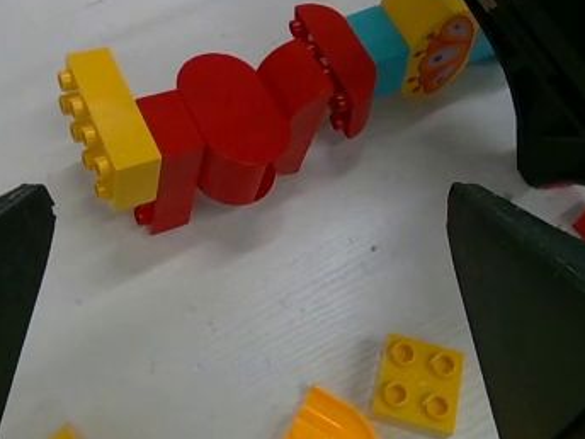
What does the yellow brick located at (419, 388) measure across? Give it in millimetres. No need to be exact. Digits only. 32
